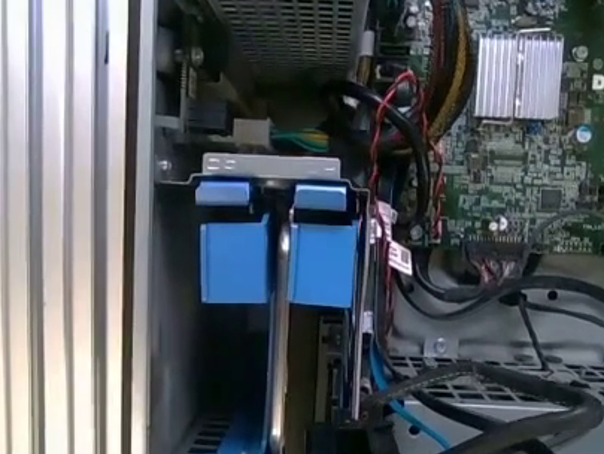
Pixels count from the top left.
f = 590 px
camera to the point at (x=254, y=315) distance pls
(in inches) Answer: 13.2in, roughly.
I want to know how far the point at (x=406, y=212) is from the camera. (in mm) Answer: 288mm.
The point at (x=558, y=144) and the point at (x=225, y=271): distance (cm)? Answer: Approximately 21.8cm.
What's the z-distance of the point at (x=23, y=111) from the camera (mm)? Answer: 353mm or so.
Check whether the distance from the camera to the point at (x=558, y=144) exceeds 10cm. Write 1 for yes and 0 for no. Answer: 1
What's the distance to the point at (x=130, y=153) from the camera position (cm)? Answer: Maybe 18.4cm.
